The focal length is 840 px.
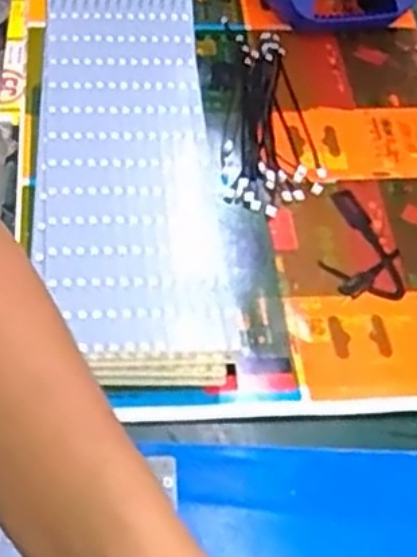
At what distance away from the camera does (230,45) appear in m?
0.733

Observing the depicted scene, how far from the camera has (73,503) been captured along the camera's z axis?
296 millimetres

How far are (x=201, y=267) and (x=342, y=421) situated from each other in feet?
0.463

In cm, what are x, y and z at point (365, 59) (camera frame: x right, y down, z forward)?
(14.1, -19.6, 74.7)

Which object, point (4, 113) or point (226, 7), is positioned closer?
point (4, 113)

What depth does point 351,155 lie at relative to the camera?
2.230 feet

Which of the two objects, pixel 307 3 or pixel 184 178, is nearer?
pixel 184 178

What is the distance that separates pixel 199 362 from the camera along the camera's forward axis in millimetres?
564

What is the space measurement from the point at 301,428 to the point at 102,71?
0.334m

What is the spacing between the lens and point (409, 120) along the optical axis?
2.333ft

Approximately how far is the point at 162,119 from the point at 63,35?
12.2 cm

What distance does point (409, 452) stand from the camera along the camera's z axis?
0.561 meters

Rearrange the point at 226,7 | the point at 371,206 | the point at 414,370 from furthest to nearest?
the point at 226,7, the point at 371,206, the point at 414,370

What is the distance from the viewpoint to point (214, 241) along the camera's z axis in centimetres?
62.5

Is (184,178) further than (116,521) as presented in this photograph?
Yes

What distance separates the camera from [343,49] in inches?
29.82

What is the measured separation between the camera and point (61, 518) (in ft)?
0.972

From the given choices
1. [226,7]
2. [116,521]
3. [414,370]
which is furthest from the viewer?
[226,7]

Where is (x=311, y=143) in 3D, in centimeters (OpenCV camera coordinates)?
(8.4, -11.0, 68.4)

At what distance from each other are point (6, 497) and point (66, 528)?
0.032 metres

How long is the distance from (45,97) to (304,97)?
21.9cm

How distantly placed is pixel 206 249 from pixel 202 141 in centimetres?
10.2

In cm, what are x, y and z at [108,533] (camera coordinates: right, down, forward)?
(-3.3, 8.2, 28.7)
